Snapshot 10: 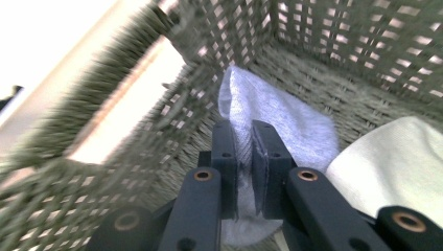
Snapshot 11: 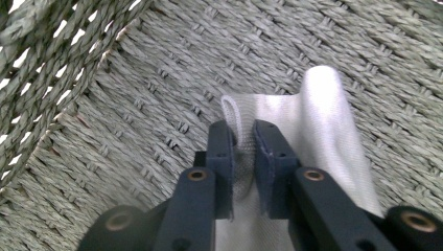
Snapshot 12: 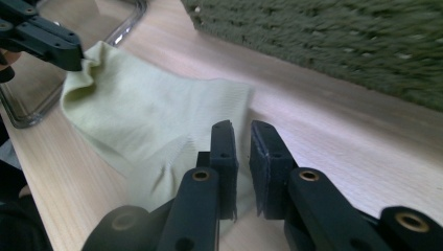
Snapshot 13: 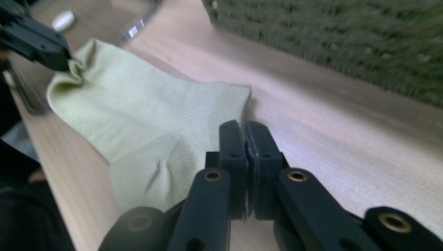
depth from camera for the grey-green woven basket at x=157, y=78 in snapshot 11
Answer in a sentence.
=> The depth is 117 millimetres.
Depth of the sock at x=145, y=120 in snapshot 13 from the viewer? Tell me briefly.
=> 161 millimetres.
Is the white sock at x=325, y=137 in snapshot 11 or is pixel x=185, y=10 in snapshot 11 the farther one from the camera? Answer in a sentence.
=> That's pixel x=185, y=10 in snapshot 11.
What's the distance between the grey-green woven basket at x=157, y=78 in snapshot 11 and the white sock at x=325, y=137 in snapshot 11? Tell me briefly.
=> Best guess: 84 millimetres.
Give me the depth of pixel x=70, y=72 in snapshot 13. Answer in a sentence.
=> It's roughly 180 millimetres from the lens.
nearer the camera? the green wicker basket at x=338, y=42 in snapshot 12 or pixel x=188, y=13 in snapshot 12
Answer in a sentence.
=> The green wicker basket at x=338, y=42 in snapshot 12 is closest.
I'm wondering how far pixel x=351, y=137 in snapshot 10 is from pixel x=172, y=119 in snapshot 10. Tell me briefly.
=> roughly 128 millimetres
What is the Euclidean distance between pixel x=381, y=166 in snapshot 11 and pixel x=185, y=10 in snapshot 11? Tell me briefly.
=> Close to 122 millimetres.
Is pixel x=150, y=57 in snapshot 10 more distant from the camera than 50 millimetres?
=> yep
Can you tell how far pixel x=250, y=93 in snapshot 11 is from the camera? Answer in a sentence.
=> Its depth is about 103 millimetres.
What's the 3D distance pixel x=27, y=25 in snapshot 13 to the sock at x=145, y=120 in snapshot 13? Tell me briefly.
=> Approximately 118 millimetres.
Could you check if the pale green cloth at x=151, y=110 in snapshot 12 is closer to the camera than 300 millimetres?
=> yep
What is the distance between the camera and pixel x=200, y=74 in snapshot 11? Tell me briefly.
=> About 115 millimetres from the camera.
